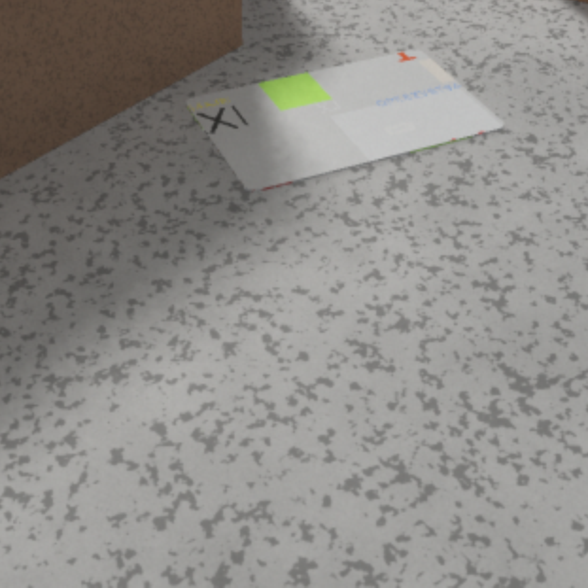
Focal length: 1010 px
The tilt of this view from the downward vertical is 48 degrees.
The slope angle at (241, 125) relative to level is 0 degrees.
